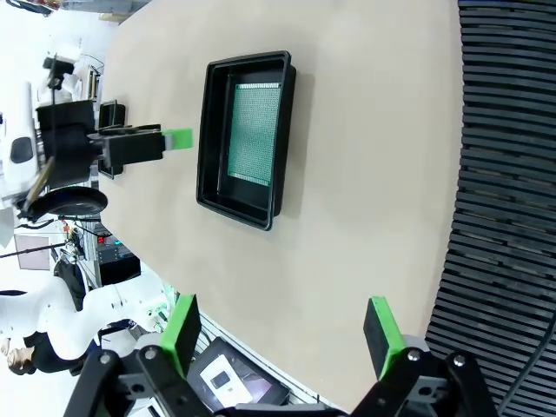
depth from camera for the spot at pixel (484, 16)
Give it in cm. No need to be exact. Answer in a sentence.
The spot at pixel (484, 16) lies at roughly 16 cm from the camera.
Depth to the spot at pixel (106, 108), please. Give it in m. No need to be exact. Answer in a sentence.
The z-distance from the camera to the spot at pixel (106, 108) is 0.69 m.
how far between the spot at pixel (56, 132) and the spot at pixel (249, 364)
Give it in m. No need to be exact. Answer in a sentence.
The direct distance between the spot at pixel (56, 132) and the spot at pixel (249, 364) works out to 0.61 m.
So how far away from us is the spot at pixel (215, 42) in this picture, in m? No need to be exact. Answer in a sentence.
Along the camera's viewing axis, the spot at pixel (215, 42) is 0.39 m out.
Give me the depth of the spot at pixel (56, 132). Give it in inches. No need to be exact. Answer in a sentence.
The spot at pixel (56, 132) is at a depth of 9 in.
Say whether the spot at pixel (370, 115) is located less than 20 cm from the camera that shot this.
no
